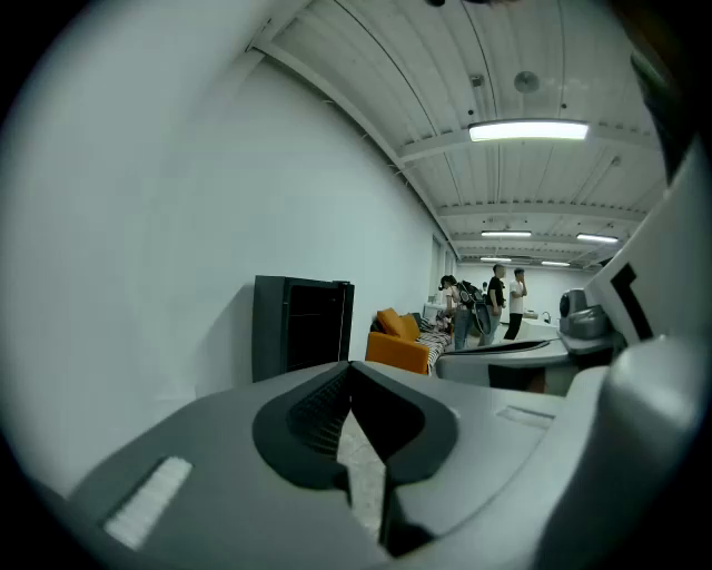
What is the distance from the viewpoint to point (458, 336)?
7.329 feet

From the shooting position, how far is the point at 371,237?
1.74 meters

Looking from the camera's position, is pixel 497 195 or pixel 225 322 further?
pixel 497 195

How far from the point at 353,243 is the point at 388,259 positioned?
26.84 inches

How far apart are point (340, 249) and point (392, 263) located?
91.4 centimetres

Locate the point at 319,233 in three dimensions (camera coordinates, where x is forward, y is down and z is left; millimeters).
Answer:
(1238, -383, 269)

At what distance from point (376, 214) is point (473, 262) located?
4.62m

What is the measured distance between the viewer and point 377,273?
1.89 meters

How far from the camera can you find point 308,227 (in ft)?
3.80

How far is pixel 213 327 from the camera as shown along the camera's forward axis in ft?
2.38

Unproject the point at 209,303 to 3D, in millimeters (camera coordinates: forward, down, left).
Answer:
(711, 105, 758)

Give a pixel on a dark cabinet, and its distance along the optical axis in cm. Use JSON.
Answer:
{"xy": [302, 324], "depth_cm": 106.2}

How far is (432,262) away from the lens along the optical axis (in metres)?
3.70

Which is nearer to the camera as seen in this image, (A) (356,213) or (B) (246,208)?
(B) (246,208)

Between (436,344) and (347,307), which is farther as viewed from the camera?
(436,344)

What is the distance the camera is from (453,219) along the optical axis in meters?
3.55

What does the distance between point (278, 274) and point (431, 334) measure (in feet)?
7.93

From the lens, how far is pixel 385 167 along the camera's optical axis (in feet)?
6.17
